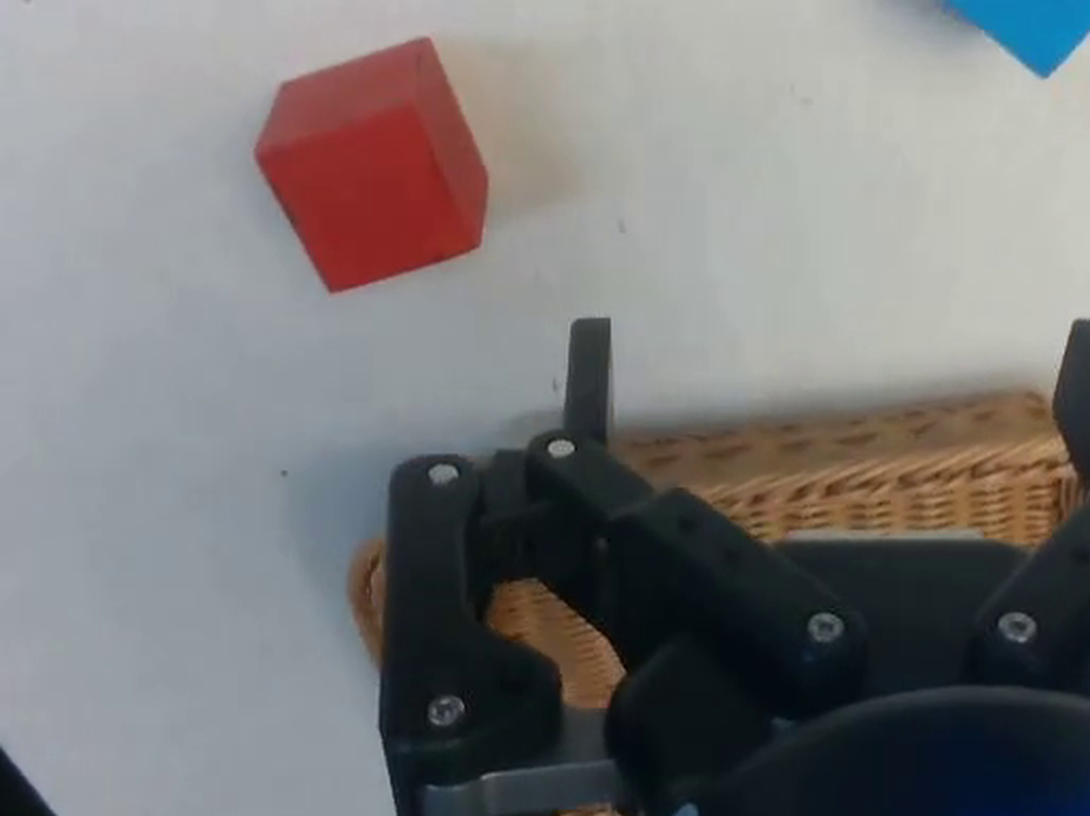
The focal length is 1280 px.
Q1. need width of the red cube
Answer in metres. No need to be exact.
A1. 0.06

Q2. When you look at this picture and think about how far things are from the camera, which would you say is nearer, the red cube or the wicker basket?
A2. red cube

